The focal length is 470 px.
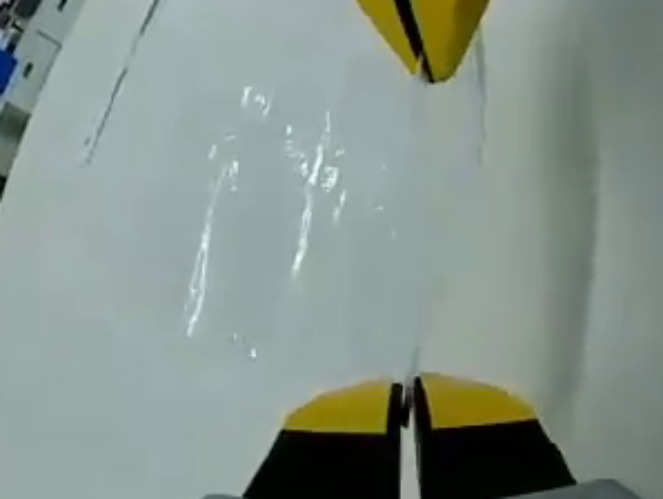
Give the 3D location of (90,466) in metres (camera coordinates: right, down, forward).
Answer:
(-0.218, 0.201, 0.350)

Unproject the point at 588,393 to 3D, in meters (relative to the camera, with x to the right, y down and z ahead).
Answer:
(0.088, 0.055, 0.145)

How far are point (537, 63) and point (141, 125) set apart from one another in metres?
0.384

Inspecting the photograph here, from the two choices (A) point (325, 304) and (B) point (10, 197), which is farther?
(B) point (10, 197)

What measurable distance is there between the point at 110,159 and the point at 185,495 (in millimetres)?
354

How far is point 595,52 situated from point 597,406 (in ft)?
0.485

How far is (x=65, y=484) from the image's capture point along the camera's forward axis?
1.241 ft

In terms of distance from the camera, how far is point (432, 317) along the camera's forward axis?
0.635ft

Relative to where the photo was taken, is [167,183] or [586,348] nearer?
[586,348]

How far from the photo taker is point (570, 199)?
0.166 meters

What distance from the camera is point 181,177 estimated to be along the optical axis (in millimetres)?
353

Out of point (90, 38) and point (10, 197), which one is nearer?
point (90, 38)

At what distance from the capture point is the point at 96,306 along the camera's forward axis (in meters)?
0.398

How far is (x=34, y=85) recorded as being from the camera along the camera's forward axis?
201.2 cm

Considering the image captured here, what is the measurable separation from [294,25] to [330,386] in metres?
0.247

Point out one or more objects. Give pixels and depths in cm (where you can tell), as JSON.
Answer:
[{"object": "white table", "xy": [606, 139], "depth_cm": 16.1}, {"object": "clear plastic zip bag", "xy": [285, 190]}]

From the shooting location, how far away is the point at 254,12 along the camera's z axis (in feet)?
1.183

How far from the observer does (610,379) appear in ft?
0.465
